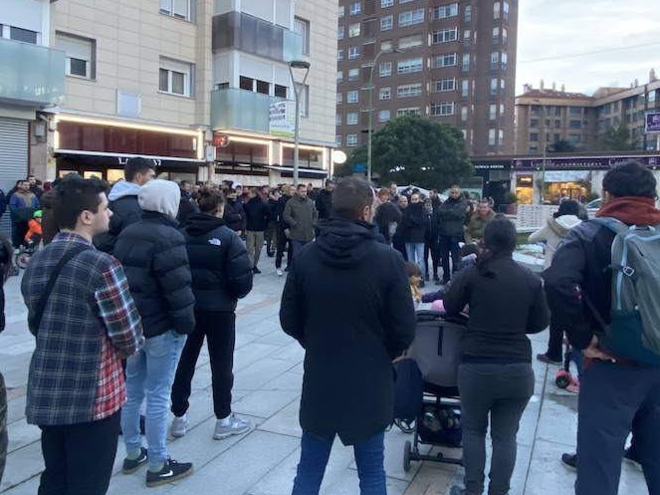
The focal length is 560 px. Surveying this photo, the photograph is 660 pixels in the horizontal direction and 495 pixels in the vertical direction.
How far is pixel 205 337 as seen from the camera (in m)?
4.83

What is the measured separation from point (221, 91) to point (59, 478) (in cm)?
1992

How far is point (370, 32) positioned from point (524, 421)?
62.7 m

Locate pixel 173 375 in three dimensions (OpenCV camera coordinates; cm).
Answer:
(-112, 91, 418)

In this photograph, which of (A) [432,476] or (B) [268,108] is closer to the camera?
(A) [432,476]

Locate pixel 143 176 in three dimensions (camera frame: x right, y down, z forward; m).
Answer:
(-1.75, -0.68, 5.32)

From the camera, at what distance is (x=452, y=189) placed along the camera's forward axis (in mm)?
10239

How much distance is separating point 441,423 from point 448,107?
5912 centimetres

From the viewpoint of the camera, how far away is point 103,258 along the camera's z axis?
104 inches

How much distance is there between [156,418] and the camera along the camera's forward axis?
12.8 ft

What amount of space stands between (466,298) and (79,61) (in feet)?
58.8

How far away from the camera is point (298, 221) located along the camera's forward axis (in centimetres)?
1125

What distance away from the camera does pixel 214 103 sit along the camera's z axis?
21373mm

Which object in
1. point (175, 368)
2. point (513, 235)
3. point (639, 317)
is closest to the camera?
point (639, 317)

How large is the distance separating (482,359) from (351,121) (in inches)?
2409

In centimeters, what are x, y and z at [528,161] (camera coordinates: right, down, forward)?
(1689, -736, 4667)

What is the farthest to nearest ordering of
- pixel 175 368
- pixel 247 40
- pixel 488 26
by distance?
1. pixel 488 26
2. pixel 247 40
3. pixel 175 368

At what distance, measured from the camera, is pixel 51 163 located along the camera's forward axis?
17041 mm

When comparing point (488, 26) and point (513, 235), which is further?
point (488, 26)

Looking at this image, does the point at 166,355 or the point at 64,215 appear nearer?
the point at 64,215

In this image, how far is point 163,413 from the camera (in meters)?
3.93

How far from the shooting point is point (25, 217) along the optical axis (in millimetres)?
11668

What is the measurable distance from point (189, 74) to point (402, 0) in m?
45.7
